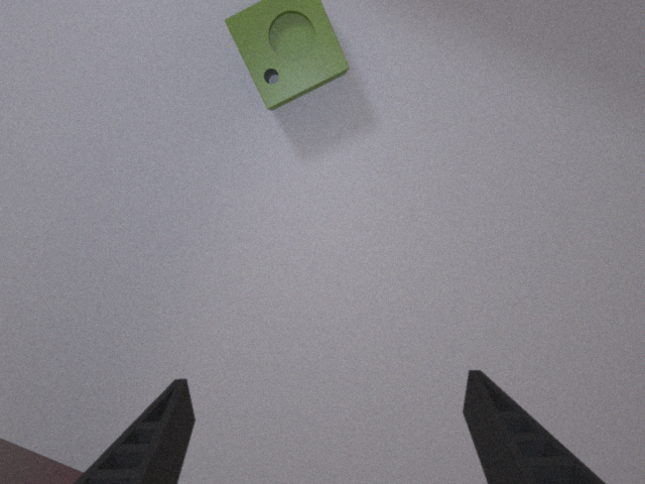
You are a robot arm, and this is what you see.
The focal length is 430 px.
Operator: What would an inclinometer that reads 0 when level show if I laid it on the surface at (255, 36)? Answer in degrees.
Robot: 0
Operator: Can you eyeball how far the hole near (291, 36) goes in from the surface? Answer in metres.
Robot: 0.008
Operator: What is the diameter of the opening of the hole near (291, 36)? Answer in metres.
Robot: 0.030
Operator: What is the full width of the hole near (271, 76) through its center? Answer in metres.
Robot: 0.010
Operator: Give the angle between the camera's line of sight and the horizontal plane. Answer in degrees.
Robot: 75
